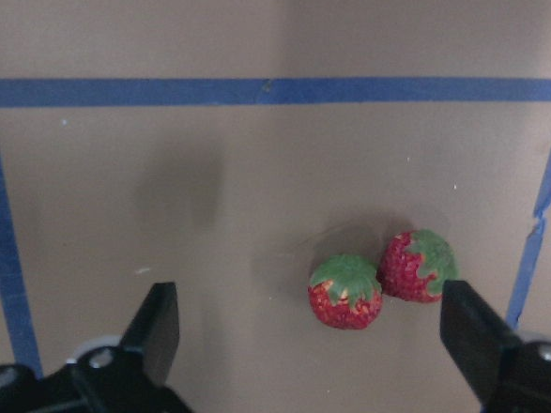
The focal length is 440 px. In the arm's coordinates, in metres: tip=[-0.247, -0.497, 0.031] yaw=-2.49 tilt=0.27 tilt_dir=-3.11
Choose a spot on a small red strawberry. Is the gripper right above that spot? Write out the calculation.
Small red strawberry: at (345, 298)
Going straight down, the gripper lands at: (287, 247)
Error right in the picture ≈ 0.017 m
Error up in the picture ≈ -0.012 m
Picture right, in the arm's axes = (cos(yaw), sin(yaw)) = (cos(-2.49), sin(-2.49)) = (-0.795, -0.606)
Picture up, in the arm's axes = (-sin(yaw), cos(yaw)) = (0.606, -0.795)
Move = error right · picture right + error up · picture up = 0.017 · (-0.795, -0.606) + (-0.012) · (0.606, -0.795) = (-0.021, -0.001) m
New position = tip + move = (-0.247, -0.497) + (-0.021, -0.001) = (-0.268, -0.498) m
Length of the move = √((-0.021)² + (-0.001)²) = 0.021 m
Lined up (within 0.02 m)? 0.021 ≥ 0.02, so no
